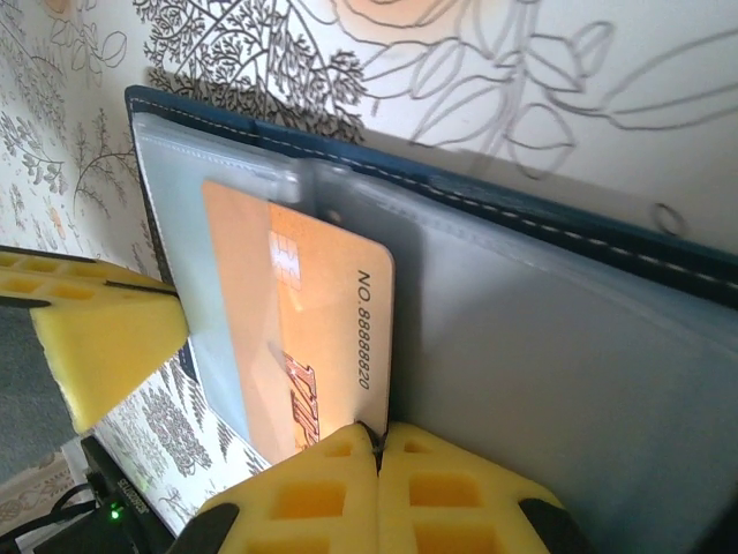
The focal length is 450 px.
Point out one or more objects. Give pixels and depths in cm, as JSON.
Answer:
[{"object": "orange credit card", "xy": [301, 334], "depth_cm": 9.3}]

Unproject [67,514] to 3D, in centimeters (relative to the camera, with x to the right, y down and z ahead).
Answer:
(-23.7, 18.5, 34.7)

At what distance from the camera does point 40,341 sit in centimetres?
10.7

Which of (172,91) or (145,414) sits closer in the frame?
(172,91)

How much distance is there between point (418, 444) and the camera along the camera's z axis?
0.265ft

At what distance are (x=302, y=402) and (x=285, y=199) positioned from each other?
0.157 ft

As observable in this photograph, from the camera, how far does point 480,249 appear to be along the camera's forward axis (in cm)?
6.3

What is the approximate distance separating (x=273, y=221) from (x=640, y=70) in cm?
6.2

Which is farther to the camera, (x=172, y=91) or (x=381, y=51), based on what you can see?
(x=172, y=91)

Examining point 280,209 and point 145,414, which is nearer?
point 280,209

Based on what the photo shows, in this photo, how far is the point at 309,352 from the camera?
3.70 inches

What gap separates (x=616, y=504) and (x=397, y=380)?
1.56 inches

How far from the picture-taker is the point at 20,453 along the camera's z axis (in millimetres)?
112

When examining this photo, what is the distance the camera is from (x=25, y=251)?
5.60 inches

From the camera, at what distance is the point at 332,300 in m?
0.08

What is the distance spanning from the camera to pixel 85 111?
0.542 ft

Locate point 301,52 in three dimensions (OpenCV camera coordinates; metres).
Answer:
(-0.013, -0.043, 0.085)
